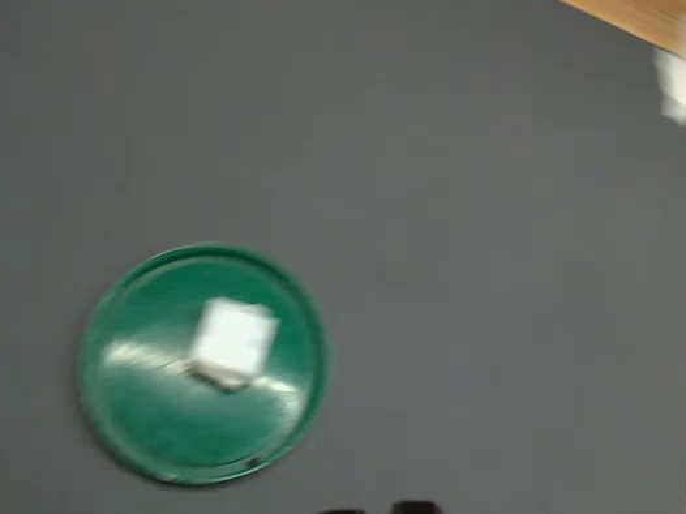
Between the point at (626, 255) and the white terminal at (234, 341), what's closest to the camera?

The white terminal at (234, 341).

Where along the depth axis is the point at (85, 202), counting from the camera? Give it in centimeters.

30.6 centimeters.

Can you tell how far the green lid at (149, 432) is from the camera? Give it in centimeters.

27.3 centimeters.

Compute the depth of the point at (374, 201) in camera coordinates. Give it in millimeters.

341 millimeters.

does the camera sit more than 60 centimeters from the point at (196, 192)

No.

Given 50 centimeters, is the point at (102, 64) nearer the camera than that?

Yes.

